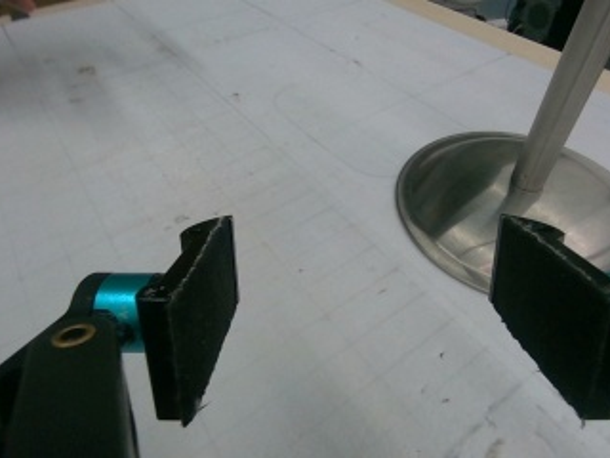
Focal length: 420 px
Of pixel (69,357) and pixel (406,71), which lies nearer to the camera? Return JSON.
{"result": "pixel (69,357)"}
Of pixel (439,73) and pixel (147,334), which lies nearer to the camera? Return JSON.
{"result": "pixel (147,334)"}
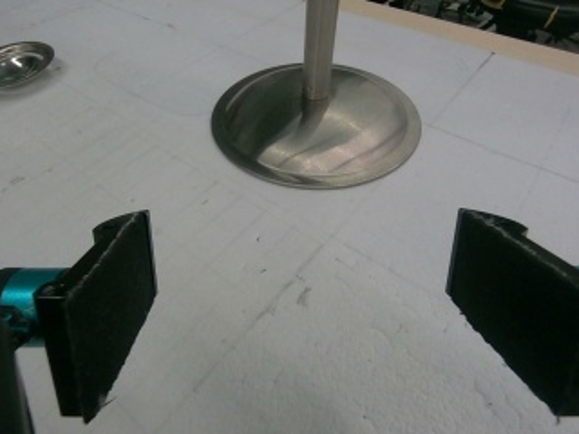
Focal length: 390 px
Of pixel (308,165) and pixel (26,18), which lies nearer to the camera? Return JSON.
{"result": "pixel (308,165)"}
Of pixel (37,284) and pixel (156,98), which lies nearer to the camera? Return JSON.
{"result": "pixel (37,284)"}
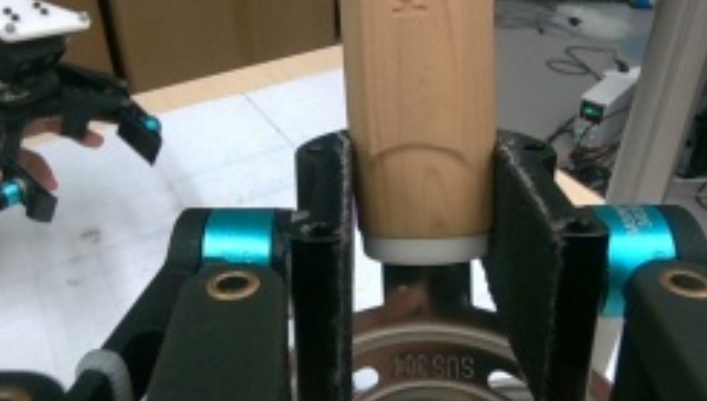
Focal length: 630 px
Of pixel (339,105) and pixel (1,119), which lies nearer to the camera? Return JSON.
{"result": "pixel (1,119)"}
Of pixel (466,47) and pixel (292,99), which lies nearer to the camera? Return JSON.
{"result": "pixel (466,47)"}
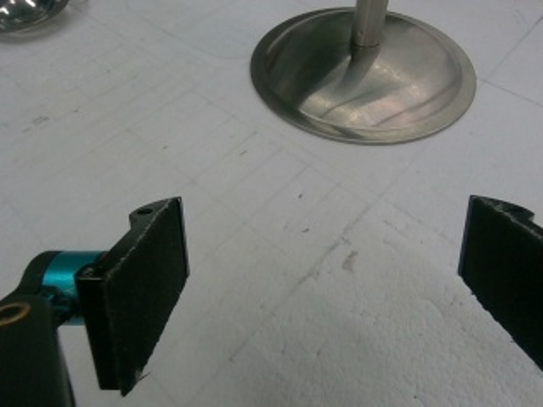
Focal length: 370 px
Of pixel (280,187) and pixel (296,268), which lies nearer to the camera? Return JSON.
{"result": "pixel (296,268)"}
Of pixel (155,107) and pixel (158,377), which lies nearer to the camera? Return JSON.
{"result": "pixel (158,377)"}
